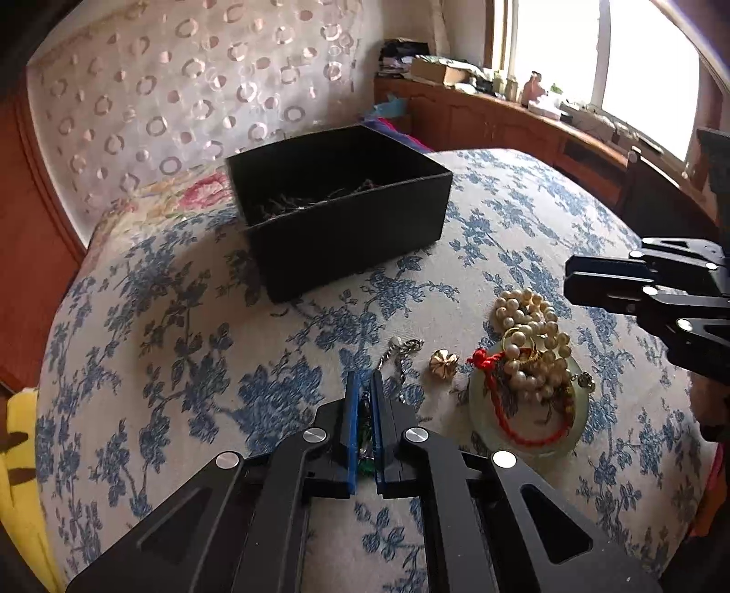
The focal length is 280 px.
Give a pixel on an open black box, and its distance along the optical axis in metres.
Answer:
(337, 210), 0.135 metres

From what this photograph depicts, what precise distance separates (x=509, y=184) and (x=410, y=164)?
0.532 ft

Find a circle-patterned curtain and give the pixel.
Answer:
[182,82]

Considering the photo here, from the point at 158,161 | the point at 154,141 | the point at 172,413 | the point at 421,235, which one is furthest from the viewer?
the point at 158,161

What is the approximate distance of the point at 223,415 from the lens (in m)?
0.122

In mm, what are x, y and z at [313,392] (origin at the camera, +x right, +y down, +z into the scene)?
(-25, 40, 131)

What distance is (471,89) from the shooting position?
116.0cm

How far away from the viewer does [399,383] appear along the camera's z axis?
0.133 metres

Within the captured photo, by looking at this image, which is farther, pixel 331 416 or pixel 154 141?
pixel 154 141

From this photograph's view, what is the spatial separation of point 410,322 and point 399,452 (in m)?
0.089

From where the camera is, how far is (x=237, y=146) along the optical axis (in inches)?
61.72

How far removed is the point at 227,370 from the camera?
138 mm

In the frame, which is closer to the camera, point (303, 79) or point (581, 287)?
point (581, 287)

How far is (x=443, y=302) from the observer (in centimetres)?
16.4

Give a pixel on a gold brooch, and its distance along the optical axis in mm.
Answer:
(443, 364), 133 mm

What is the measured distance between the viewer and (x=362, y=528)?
0.092 metres

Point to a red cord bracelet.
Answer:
[510, 424]

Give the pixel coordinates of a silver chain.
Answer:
(401,354)

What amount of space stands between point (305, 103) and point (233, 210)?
6.307 feet

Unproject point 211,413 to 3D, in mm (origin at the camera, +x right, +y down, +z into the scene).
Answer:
(-79, 53, 122)

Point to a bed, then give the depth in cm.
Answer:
[191, 329], 15.4 cm

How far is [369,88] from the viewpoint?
166.0 centimetres

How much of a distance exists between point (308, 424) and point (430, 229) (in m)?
0.143
